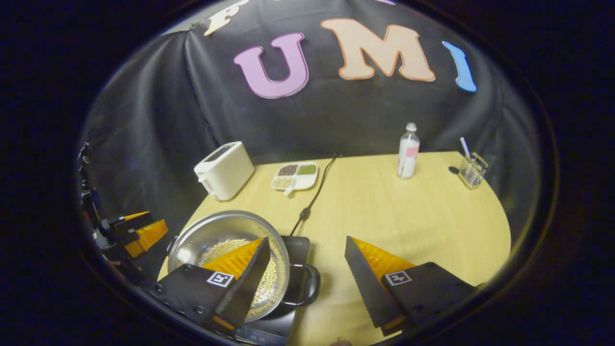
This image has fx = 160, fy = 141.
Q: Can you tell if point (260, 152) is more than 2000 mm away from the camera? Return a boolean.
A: false
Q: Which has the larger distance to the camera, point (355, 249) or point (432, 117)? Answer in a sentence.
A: Seen from the camera, of point (355, 249) and point (432, 117) the further one is point (432, 117).
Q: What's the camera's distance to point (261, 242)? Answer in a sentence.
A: The distance between the camera and point (261, 242) comes out to 127 mm.
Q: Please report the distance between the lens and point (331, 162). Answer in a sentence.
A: Relative to the camera, point (331, 162) sits at a depth of 580 mm.
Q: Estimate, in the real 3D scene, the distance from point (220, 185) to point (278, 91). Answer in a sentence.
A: The vector from point (220, 185) to point (278, 91) has a length of 419 mm.
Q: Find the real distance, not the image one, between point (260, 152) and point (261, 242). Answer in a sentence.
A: In the real scene, point (260, 152) and point (261, 242) are separated by 598 mm, point to point.
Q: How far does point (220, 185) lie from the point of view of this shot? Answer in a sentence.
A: The estimated depth of point (220, 185) from the camera is 409 mm.
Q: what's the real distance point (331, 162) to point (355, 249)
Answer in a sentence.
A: Between point (331, 162) and point (355, 249), the distance is 485 mm.
